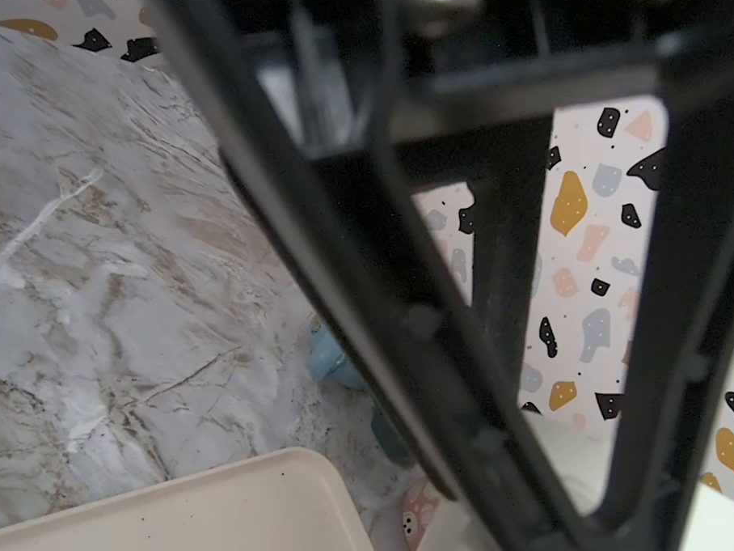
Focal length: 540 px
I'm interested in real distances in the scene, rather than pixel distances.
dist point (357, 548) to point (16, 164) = 36.0 cm
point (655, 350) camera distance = 5.9 cm
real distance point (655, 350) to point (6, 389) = 36.6 cm
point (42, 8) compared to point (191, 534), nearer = point (191, 534)
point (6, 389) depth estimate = 33.4 cm
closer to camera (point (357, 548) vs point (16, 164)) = point (357, 548)
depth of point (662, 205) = 6.2 cm
